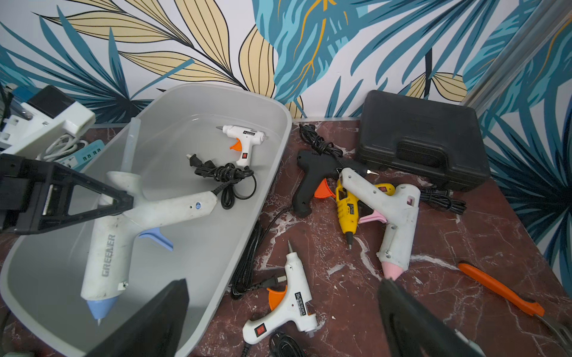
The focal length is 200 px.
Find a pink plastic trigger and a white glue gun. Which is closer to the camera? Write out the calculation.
Pink plastic trigger: at (376, 216), depth: about 36.3 cm
White glue gun: at (249, 138), depth: about 47.6 cm
Comparison: 36.3 < 47.6
Answer: pink plastic trigger
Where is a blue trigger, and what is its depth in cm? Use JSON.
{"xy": [152, 233], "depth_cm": 29.5}
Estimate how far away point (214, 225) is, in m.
0.388
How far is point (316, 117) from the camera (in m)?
0.565
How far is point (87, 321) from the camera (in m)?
0.285
